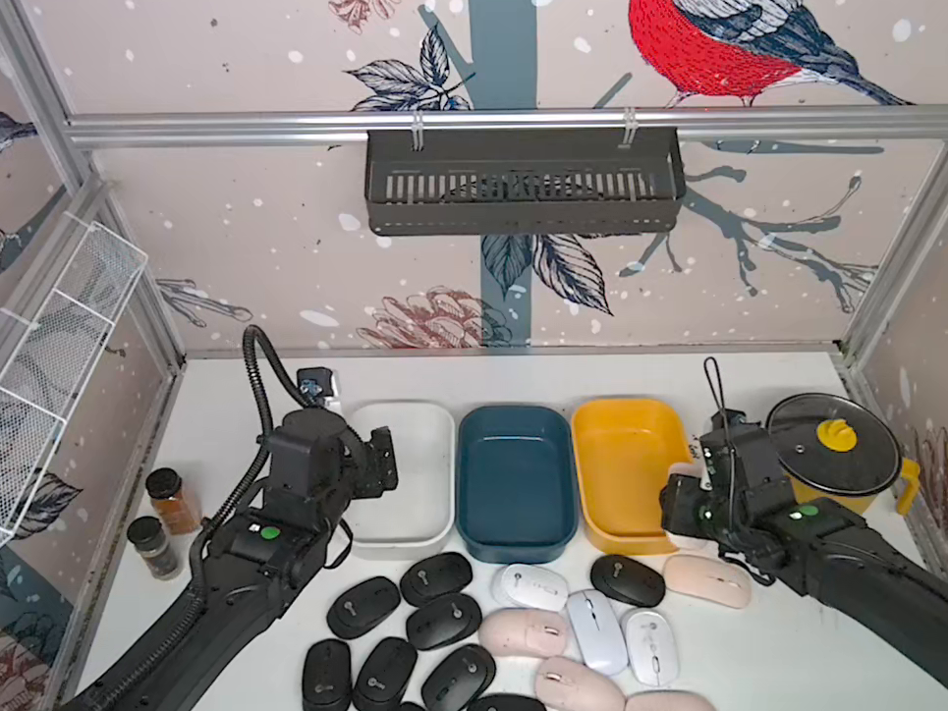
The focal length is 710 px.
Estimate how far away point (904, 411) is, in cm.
113.7
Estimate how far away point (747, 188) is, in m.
1.045
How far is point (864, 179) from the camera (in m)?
1.030
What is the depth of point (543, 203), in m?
1.078
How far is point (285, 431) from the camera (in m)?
0.619
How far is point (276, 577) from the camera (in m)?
0.568
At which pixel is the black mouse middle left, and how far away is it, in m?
(387, 664), 0.870 m
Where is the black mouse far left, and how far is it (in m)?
(327, 665), 0.864 m
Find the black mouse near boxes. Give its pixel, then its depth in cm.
(616, 576), 92.8 cm
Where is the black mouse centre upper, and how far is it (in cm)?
(446, 620), 89.6 cm
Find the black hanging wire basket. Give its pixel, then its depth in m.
(492, 182), 1.065 m
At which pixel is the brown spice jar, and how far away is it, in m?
(176, 513), 0.968 m
